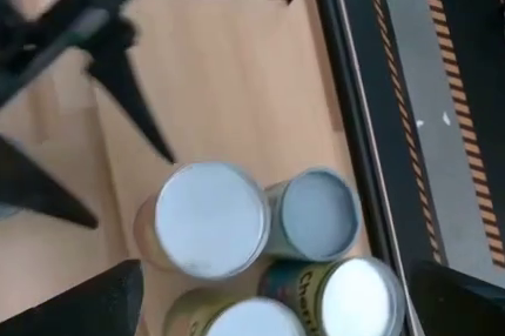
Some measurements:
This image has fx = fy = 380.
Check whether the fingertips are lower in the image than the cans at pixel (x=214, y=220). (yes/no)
Yes.
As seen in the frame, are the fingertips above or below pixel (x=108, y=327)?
Above.
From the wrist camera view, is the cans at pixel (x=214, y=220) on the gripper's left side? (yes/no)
Yes.
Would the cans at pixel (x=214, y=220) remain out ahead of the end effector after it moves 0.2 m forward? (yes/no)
No.
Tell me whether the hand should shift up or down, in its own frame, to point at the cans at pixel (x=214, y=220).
Down.
